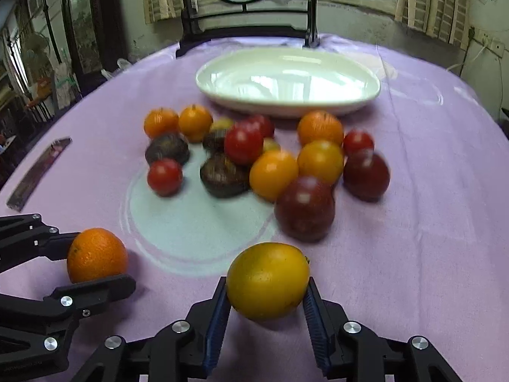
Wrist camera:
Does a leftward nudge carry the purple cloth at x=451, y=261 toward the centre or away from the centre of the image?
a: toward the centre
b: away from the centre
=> a
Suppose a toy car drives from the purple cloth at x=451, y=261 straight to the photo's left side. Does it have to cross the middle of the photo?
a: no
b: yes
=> b
